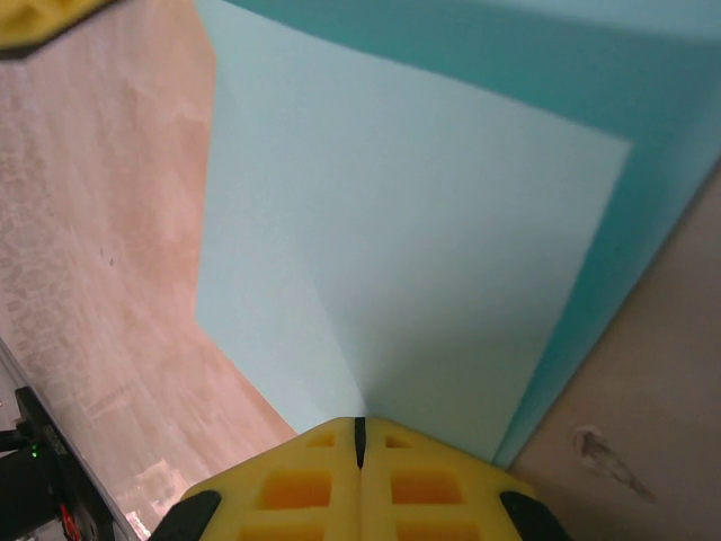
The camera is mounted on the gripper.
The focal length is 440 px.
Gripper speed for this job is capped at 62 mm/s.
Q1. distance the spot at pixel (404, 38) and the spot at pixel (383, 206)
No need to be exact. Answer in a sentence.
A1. That's roughly 27mm.

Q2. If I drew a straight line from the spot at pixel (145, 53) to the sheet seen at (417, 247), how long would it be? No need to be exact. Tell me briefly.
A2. Looks like 100mm.

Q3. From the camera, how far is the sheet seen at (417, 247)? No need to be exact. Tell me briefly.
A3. Approximately 75mm.

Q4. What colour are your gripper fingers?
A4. Yellow with black parts

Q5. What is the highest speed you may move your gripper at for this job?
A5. Your gripper may move at no more than 62 mm/s.

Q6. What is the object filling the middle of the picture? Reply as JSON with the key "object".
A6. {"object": "paper"}

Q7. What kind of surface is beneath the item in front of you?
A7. A wood-look tabletop

